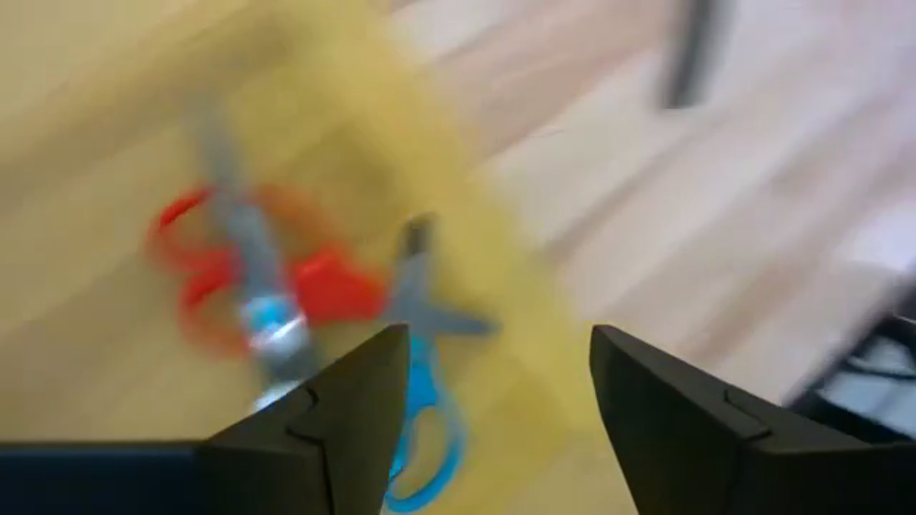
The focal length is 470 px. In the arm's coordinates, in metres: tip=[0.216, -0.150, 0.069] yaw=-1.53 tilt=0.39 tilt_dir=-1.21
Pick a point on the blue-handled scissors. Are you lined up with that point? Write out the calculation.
Blue-handled scissors: at (431, 321)
Where the gripper would land: (415, 268)
Offset right in the picture ~ 0.006 m
Offset up in the picture ~ -0.022 m
Picture right, in the arm's axes = (cos(yaw), sin(yaw)) = (cos(-1.53), sin(-1.53)) = (0.041, -0.999)
Picture up, in the arm's axes = (-sin(yaw), cos(yaw)) = (0.999, 0.041)
Move = offset right * picture right + offset up * picture up = 0.006 * (0.041, -0.999) + (-0.022) * (0.999, 0.041) = (-0.022, -0.007) m
New position = tip + move = (0.216, -0.150) + (-0.022, -0.007) = (0.194, -0.157) m
Length of the move = sqrt((-0.022)**2 + (-0.007)**2) = 0.023 m
Lined up (within 0.02 m)? 0.023 >= 0.02, so no
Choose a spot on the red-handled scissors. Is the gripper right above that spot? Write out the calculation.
Red-handled scissors: at (341, 293)
Where the gripper would land: (415, 268)
Offset right in the picture ~ -0.029 m
Offset up in the picture ~ -0.005 m
Picture right, in the arm's axes = (cos(yaw), sin(yaw)) = (cos(-1.53), sin(-1.53)) = (0.041, -0.999)
Picture up, in the arm's axes = (-sin(yaw), cos(yaw)) = (0.999, 0.041)
Move = offset right * picture right + offset up * picture up = -0.029 * (0.041, -0.999) + (-0.005) * (0.999, 0.041) = (-0.006, 0.029) m
New position = tip + move = (0.216, -0.150) + (-0.006, 0.029) = (0.210, -0.121) m
Length of the move = sqrt((-0.006)**2 + 0.029**2) = 0.030 m
Lined up (within 0.02 m)? 0.030 >= 0.02, so no
